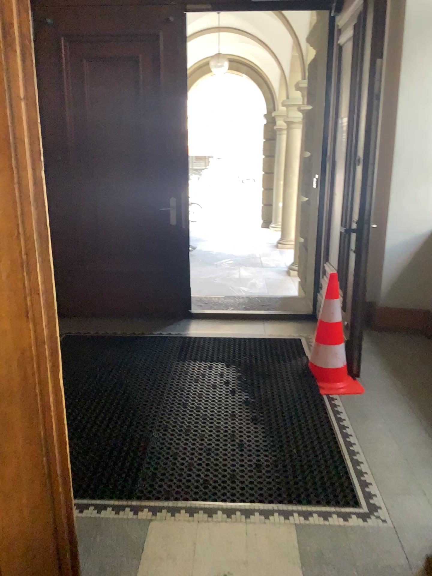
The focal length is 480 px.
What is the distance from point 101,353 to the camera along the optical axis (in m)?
3.67

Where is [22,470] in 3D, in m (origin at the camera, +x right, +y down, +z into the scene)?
(-0.50, 0.49, 1.24)

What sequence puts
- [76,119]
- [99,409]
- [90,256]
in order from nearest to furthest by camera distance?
[99,409], [76,119], [90,256]

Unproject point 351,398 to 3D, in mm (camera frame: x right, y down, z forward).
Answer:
(841, 721, 2967)

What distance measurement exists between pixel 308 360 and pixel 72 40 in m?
3.17

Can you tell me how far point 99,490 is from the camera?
2164 millimetres

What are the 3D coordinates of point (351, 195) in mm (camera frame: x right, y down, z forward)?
(848, -536, 2992)

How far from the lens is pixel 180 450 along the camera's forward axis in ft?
8.08

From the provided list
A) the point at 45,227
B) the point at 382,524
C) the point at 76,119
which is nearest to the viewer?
the point at 45,227

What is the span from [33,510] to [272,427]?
1.62 metres

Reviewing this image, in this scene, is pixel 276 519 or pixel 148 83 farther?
pixel 148 83

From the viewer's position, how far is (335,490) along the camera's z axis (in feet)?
7.06

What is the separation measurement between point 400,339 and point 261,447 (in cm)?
199

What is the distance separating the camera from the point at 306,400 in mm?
2947

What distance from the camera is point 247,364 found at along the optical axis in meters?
3.49

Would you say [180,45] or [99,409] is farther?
[180,45]

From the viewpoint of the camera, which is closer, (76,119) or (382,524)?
(382,524)

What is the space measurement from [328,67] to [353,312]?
1.89 m

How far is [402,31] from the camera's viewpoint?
143 inches

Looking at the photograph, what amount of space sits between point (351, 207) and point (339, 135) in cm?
88

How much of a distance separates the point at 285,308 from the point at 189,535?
2.87 m

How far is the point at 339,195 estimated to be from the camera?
144 inches

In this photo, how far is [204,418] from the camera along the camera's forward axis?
2764 millimetres
